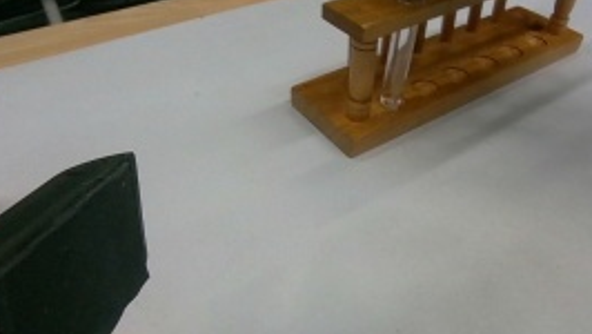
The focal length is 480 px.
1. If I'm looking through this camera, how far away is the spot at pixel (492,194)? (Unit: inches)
Roughly 10.5 inches.
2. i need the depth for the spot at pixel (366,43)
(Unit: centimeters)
Its depth is about 25.5 centimeters.
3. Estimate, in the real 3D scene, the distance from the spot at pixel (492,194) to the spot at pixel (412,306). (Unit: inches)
Just about 3.5 inches.
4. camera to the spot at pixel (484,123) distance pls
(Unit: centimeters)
31.4 centimeters.
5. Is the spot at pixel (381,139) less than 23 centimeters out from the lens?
no
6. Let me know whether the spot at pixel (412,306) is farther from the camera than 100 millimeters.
yes
